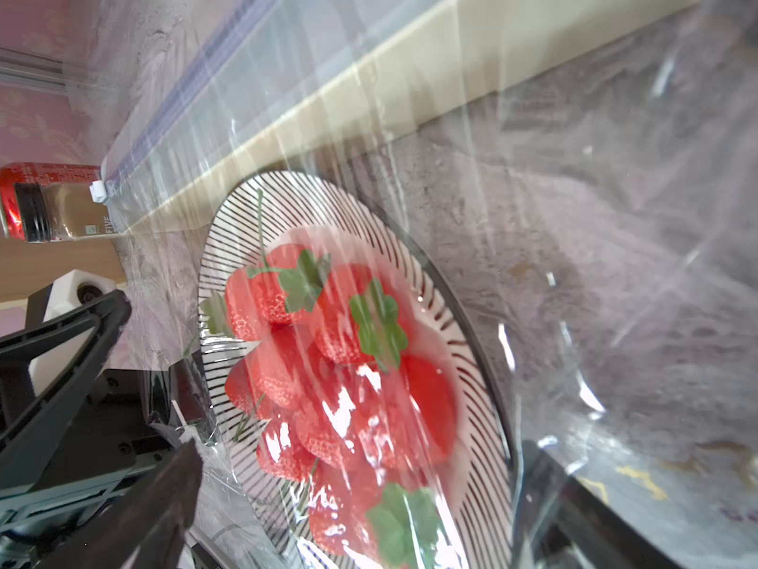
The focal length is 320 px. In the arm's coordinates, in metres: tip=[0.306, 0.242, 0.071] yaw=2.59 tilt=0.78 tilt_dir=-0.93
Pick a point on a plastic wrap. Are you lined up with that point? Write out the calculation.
Plastic wrap: pixel (596, 204)
Where the gripper would land if lowered straight down: (393, 429)
Offset right in the image: about 0.042 m
Offset up in the image: about 0.071 m
Image right, in the arm's axes = (cos(yaw), sin(yaw)) = (cos(2.59), sin(2.59)) = (-0.852, 0.524)
Image up, in the arm's axes = (-sin(yaw), cos(yaw)) = (-0.524, -0.852)
Move = offset right * image right + offset up * image up = 0.042 * (-0.852, 0.524) + 0.071 * (-0.524, -0.852) = (-0.073, -0.038) m
New position = tip + move = (0.306, 0.242) + (-0.073, -0.038) = (0.233, 0.204) m
Length of the move = sqrt((-0.073)^2 + (-0.038)^2) = 0.082 m
Lined up (within 0.02 m)? 0.082 >= 0.02, so no
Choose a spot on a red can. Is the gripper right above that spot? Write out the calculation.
Red can: pixel (22, 172)
Where the gripper would land if lowered straight down: (393, 429)
Offset right in the image: about -0.337 m
Offset up in the image: about 0.095 m
Image right, in the arm's axes = (cos(yaw), sin(yaw)) = (cos(2.59), sin(2.59)) = (-0.852, 0.524)
Image up, in the arm's axes = (-sin(yaw), cos(yaw)) = (-0.524, -0.852)
Move = offset right * image right + offset up * image up = -0.337 * (-0.852, 0.524) + 0.095 * (-0.524, -0.852) = (0.237, -0.258) m
New position = tip + move = (0.306, 0.242) + (0.237, -0.258) = (0.543, -0.016) m
Length of the move = sqrt(0.237^2 + (-0.258)^2) = 0.350 m
Lined up (within 0.02 m)? 0.350 >= 0.02, so no
